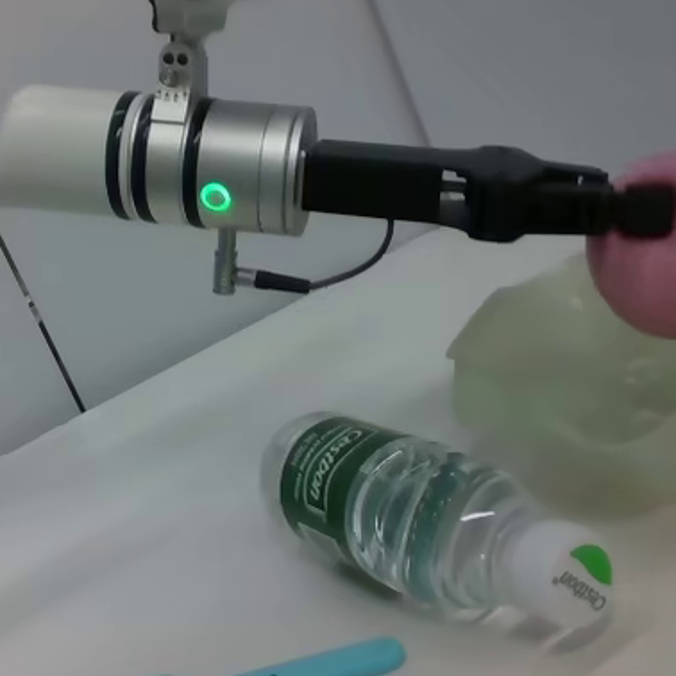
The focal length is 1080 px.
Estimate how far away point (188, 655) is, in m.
0.459
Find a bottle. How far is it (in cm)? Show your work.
Pixel: (392, 503)
Endpoints: (407, 601), (471, 461)
Apparent span = sqrt((471 - 407)^2 + (601 - 461)^2) = 154 px
Real span: about 5.9 cm
Distance = focal length * real span / apparent span = 1080 * 5.9 / 154 = 41.4 cm
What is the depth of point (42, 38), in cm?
82.6
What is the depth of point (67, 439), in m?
0.804
